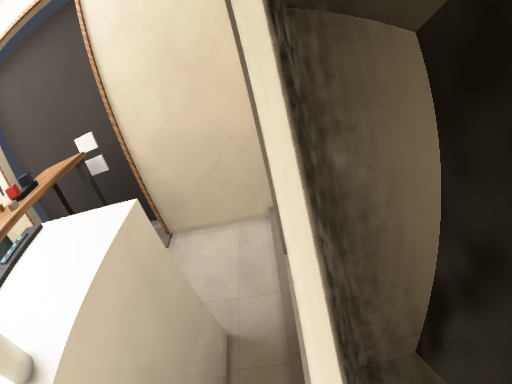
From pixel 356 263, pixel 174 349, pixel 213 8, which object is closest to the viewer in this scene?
pixel 356 263

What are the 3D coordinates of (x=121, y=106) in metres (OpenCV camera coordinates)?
(-0.821, -0.522, 1.214)

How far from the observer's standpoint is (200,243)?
1612mm

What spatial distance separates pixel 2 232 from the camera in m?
0.58

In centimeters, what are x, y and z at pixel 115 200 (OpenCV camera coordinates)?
(-123.3, 7.5, 182.0)

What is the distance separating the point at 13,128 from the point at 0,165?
38.3cm

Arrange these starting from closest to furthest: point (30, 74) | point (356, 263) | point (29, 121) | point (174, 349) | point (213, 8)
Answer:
point (356, 263)
point (174, 349)
point (213, 8)
point (30, 74)
point (29, 121)

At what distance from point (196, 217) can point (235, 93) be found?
0.92 metres

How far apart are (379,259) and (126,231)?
0.54 m

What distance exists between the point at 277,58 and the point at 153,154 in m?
1.26

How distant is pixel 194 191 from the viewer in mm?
1565

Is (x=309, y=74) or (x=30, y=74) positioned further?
(x=30, y=74)

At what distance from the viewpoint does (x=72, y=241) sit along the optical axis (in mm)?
468

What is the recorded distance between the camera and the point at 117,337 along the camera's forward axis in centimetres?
35.3

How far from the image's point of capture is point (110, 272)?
40.3cm

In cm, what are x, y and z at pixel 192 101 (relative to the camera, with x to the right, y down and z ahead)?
(-36.1, -51.5, 124.3)

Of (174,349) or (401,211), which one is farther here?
(174,349)

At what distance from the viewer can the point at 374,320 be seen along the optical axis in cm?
13.4

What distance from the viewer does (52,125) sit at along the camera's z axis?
139.5 centimetres

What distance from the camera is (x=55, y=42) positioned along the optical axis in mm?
1048

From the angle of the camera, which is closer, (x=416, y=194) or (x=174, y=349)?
(x=416, y=194)

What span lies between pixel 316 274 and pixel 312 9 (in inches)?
6.60

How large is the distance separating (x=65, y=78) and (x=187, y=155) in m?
1.20
